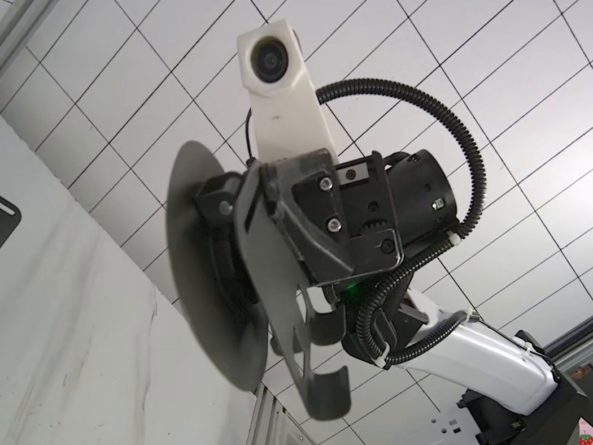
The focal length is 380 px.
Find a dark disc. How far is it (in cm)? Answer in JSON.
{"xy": [231, 336], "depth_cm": 12.8}
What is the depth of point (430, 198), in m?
0.27
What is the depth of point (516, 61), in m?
0.58
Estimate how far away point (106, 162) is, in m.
0.68
